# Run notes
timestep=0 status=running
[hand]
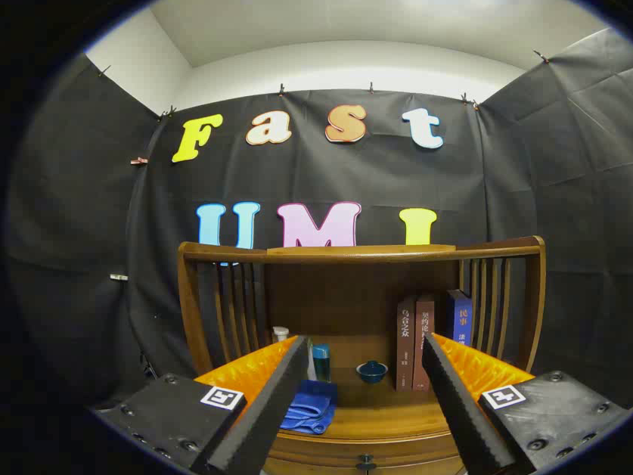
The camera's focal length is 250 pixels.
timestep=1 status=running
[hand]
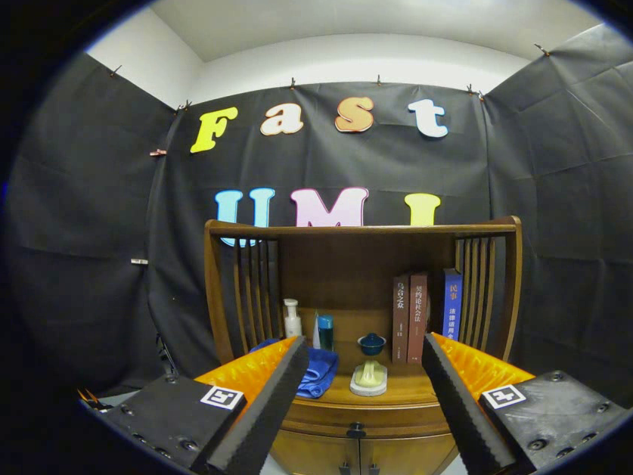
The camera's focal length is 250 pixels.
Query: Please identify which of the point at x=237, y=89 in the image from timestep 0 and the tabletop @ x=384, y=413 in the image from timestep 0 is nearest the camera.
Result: the tabletop @ x=384, y=413 in the image from timestep 0
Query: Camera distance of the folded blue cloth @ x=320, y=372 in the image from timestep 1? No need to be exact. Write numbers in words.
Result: forty-three centimetres
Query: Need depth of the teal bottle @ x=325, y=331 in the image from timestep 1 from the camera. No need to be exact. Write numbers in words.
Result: sixty centimetres
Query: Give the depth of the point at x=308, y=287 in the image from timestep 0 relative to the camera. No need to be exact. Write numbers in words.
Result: sixty-six centimetres
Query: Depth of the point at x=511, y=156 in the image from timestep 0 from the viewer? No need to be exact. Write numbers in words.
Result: eighty-one centimetres
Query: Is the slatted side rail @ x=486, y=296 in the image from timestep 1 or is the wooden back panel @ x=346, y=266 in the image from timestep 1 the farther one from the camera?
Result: the wooden back panel
